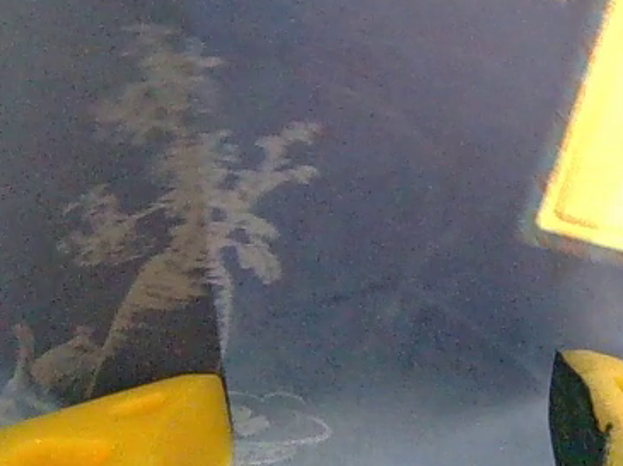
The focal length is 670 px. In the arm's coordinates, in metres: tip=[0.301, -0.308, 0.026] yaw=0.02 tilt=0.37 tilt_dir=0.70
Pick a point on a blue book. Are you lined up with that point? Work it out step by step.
Blue book: at (350, 69)
Spot straight below the gripper: (378, 378)
Error right in the image ≈ -0.003 m
Error up in the image ≈ 0.045 m
Image right, in the arm's axes = (cos(yaw), sin(yaw)) = (cos(0.02), sin(0.02)) = (1.000, 0.020)
Image up, in the arm's axes = (-sin(yaw), cos(yaw)) = (-0.020, 1.000)
Move = error right × image right + error up × image up = -0.003 × (1.000, 0.020) + 0.045 × (-0.020, 1.000) = (-0.004, 0.045) m
Goal = tip + move = (0.301, -0.308) + (-0.004, 0.045) = (0.297, -0.263) m
Distance to move = √((-0.004)² + 0.045²) = 0.045 m
Lined up (within 0.02 m)? 0.045 ≥ 0.02, so no
